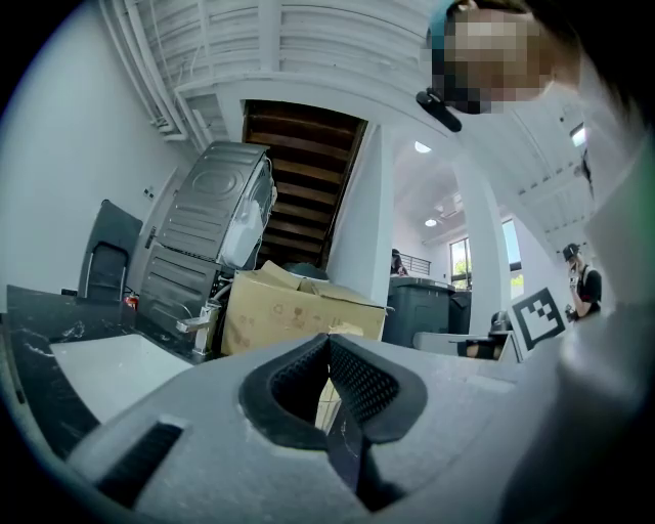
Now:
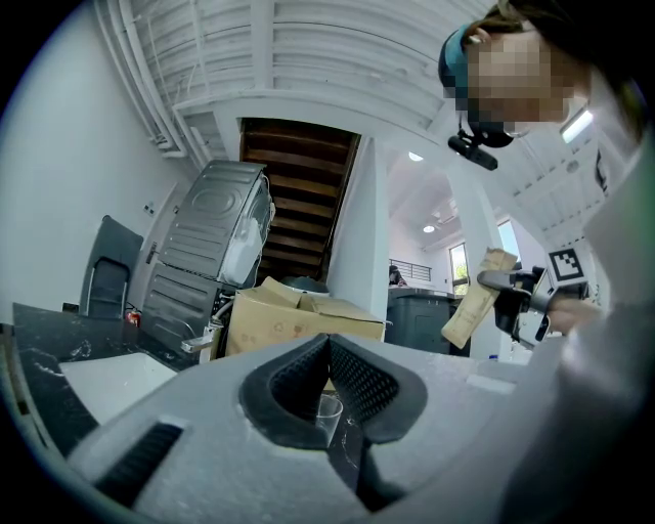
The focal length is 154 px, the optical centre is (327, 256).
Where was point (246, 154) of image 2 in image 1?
[249, 137]
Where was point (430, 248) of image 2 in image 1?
[431, 242]
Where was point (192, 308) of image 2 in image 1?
[191, 290]
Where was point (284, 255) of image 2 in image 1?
[284, 241]
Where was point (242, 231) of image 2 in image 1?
[242, 214]
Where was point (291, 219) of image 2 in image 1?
[293, 205]
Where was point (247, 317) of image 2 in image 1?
[245, 298]
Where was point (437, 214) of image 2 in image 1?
[440, 208]
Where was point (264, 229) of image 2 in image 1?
[265, 213]
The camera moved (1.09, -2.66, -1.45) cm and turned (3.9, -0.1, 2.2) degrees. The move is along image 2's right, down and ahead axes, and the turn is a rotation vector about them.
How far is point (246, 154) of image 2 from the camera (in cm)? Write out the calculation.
Same point in image 1: (249, 137)
Lens distortion: too large to triangulate
Depth by eye ≈ 149.1 cm
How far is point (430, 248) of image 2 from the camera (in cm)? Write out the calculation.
Same point in image 1: (431, 242)
Lens distortion: too large to triangulate
Depth by eye ≈ 535.9 cm
